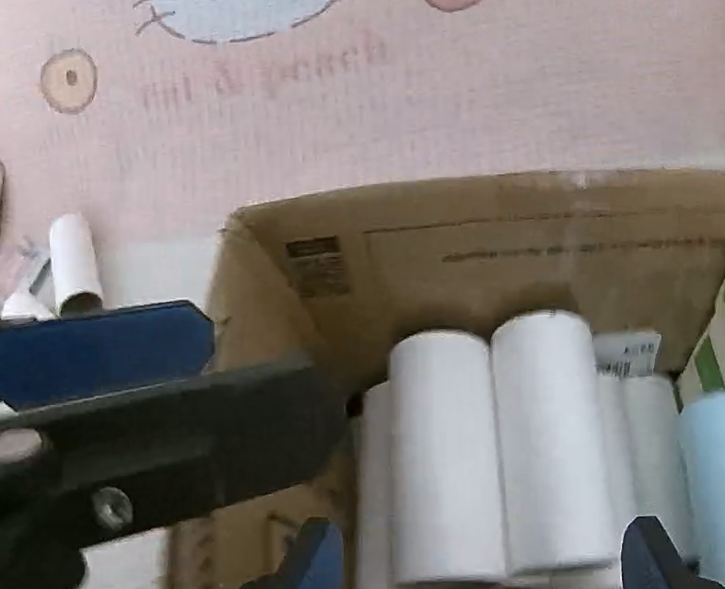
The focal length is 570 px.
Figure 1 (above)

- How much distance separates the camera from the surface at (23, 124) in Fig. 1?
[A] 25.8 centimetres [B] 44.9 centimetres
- [B]
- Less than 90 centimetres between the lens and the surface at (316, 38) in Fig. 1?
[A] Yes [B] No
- [A]
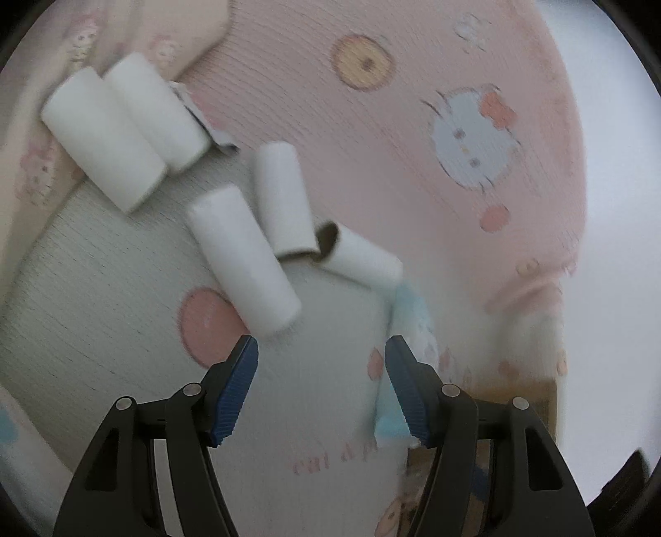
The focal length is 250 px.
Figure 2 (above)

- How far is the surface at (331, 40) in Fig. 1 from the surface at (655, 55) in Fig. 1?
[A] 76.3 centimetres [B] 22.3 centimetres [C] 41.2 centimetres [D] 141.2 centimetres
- [B]
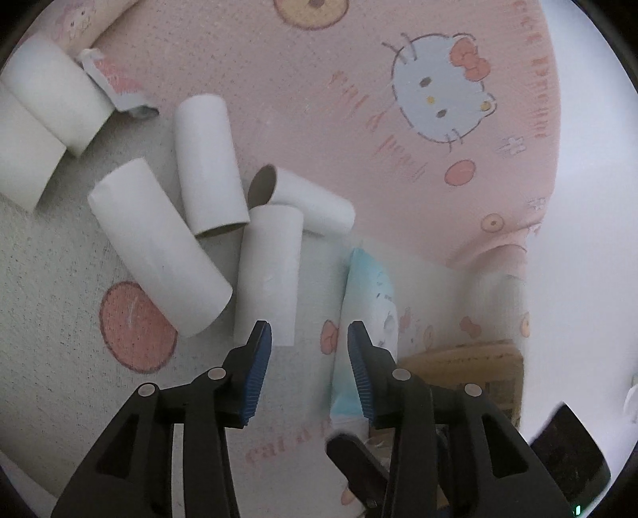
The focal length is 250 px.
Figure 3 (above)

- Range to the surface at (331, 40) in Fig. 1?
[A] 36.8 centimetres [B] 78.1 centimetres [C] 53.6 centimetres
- [A]
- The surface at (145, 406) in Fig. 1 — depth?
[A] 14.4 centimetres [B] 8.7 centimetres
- [B]
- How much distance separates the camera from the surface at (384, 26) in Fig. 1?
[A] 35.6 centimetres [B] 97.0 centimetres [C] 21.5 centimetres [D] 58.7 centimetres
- [A]
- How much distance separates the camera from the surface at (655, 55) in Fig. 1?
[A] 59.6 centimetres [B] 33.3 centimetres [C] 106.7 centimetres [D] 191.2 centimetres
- [B]
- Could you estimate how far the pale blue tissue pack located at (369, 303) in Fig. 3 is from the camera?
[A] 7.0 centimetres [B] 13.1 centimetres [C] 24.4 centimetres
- [C]
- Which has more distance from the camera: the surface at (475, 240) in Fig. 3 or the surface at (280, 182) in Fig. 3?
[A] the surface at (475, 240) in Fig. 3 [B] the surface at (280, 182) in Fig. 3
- [A]
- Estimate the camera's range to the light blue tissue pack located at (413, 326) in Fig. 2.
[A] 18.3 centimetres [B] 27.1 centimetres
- [B]
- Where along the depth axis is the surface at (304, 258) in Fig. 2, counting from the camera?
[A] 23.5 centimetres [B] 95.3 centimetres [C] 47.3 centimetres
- [A]
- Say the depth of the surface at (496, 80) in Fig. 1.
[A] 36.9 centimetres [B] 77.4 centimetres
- [A]
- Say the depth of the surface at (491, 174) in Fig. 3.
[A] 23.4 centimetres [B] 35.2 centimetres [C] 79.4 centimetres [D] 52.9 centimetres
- [B]
